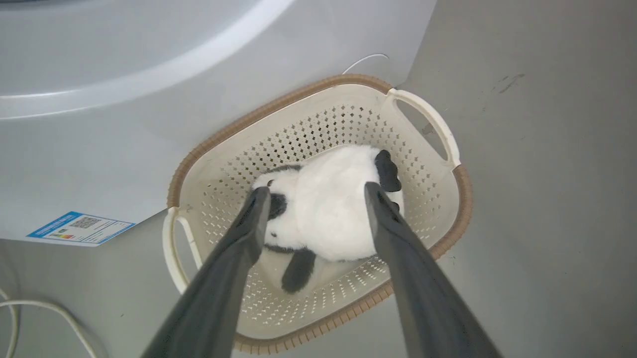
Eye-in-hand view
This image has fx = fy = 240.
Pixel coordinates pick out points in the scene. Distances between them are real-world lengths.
Question: Let me check the distance from the spot at pixel x=133, y=16 to the spot at pixel x=175, y=175. Answer in a sentence.
Answer: The distance separating the spot at pixel x=133, y=16 and the spot at pixel x=175, y=175 is roughly 160 millimeters.

Question: distance camera the plush laundry
Answer in a sentence.
Answer: Measured from the camera, the plush laundry is 289 millimeters away.

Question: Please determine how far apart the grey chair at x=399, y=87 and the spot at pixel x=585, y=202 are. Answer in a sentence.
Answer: I'd need a view that shows the grey chair, and this one doesn't.

Question: Where in the image can you see the basket?
Answer: x=448, y=189

Question: Please tell me the depth of the spot at pixel x=494, y=162 as seen from the camera. Answer in a sentence.
Answer: In camera coordinates, the spot at pixel x=494, y=162 has a depth of 421 millimeters.

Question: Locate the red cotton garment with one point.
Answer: I can't tell, because I don't see any red cotton garment.

